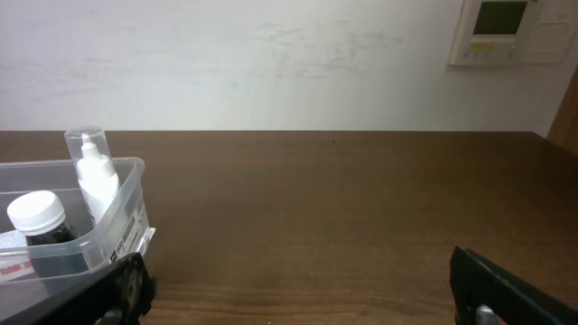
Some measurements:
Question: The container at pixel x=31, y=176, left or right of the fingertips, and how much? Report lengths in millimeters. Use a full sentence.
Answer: The lateral shift required before the jaws line up with the container at pixel x=31, y=176 is 267 millimeters to the left.

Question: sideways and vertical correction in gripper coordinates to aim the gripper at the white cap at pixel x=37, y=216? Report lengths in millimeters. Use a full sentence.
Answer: The sideways and vertical offset from the gripper's axis to the white cap at pixel x=37, y=216 is 183 millimeters to the left and 54 millimeters down.

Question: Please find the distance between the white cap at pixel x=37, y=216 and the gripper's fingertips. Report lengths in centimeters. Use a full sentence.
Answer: From the fingertips, the distance to the white cap at pixel x=37, y=216 comes to 21.7 centimeters.

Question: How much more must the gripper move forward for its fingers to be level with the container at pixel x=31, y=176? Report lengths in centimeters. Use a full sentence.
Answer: The axial distance from the jaws to the container at pixel x=31, y=176 is 19.5 centimeters.

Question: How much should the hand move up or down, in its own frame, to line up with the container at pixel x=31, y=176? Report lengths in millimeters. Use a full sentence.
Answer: The up/down move of the end effector in its own frame that lines it up with the container at pixel x=31, y=176 is 69 millimeters down.

